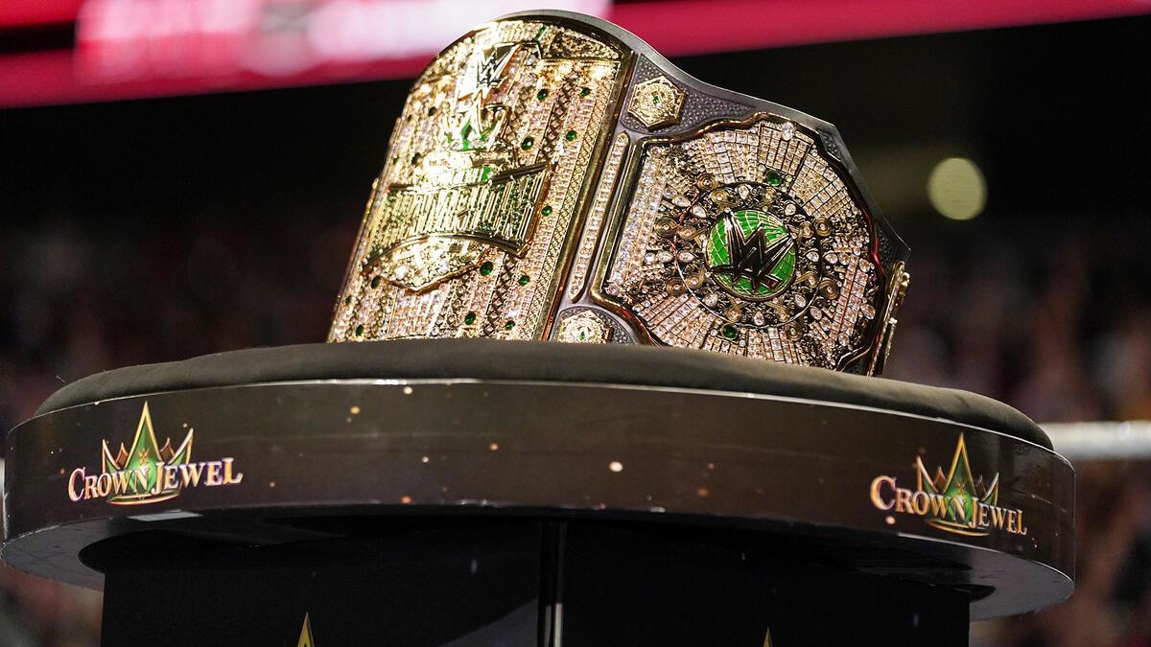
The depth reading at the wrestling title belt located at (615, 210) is 182 cm.
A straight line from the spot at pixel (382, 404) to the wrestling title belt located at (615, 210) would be 35 cm long.
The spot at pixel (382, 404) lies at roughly 156 cm from the camera.
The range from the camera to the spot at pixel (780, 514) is 156 cm.
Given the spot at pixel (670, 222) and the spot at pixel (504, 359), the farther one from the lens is the spot at pixel (670, 222).
